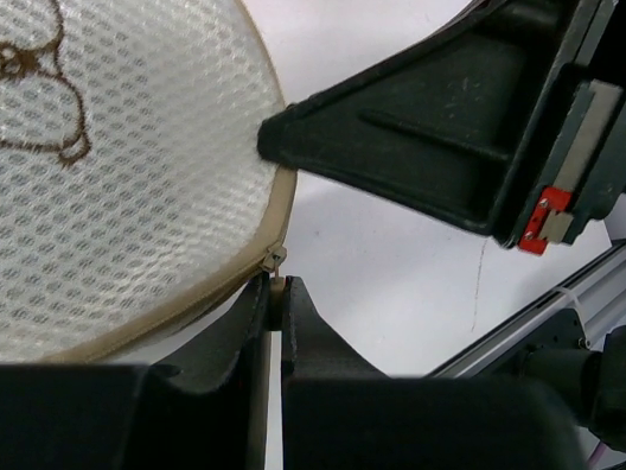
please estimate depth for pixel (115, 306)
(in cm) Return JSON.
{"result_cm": 12.1}
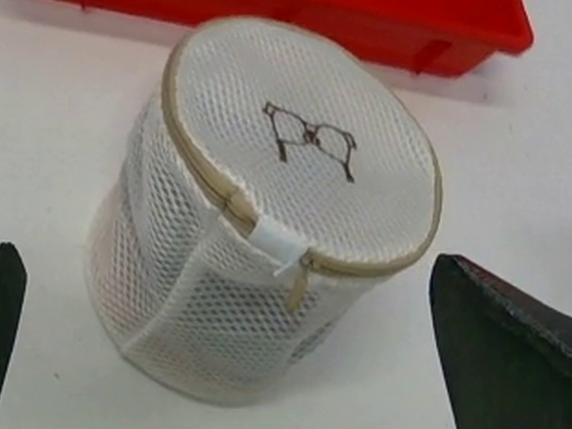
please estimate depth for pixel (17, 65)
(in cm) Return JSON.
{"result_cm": 45.0}
